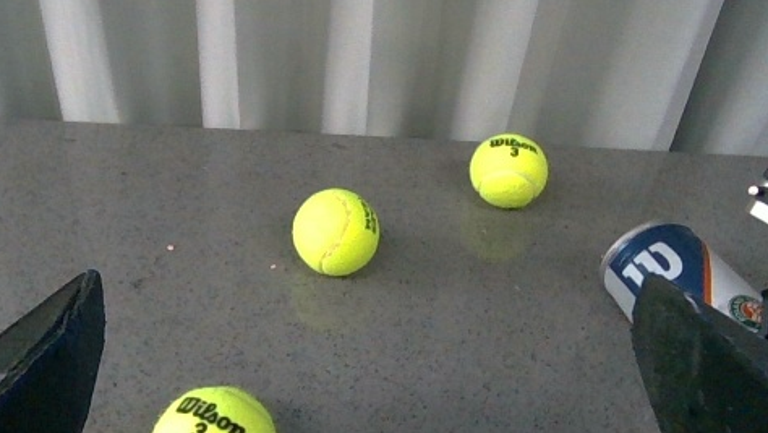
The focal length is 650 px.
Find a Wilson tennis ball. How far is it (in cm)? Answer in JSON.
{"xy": [507, 162], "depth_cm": 57.5}
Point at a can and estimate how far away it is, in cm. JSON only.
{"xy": [666, 250], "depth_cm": 42.0}
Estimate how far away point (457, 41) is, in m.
0.671
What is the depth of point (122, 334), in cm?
44.7
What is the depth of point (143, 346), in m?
0.439
